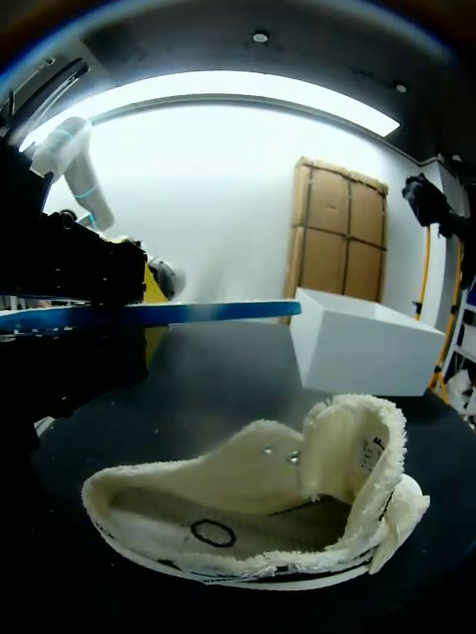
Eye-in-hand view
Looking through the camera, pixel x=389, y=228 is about 136.7 cm away.
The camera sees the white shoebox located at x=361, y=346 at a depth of 30.2 cm.
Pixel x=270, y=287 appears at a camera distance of 152.9 cm.
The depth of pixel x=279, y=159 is 128.9 cm.
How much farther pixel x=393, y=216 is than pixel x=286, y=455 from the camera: 124.4 cm.
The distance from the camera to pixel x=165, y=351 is 41.2 cm.
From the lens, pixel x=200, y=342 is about 48.9 cm away.
